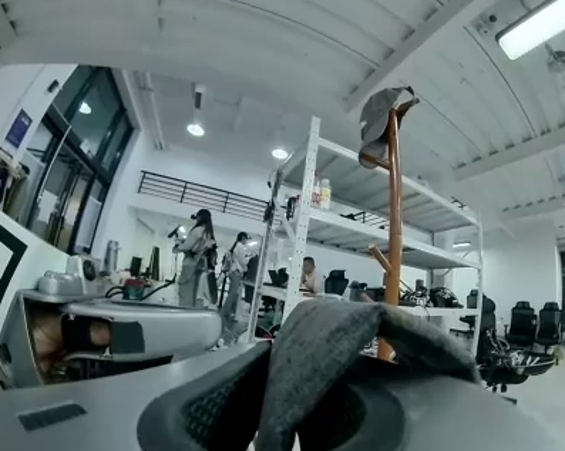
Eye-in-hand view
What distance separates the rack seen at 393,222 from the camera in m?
0.50 m.
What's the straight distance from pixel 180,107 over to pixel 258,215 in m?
3.71 m.
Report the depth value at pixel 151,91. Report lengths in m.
4.19 m.
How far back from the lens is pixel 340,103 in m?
1.97 m.
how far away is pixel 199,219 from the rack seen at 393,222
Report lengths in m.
2.61 m.
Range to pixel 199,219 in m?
2.73 m.
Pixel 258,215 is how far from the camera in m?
6.58 m.
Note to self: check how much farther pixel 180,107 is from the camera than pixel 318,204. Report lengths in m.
3.65 m.
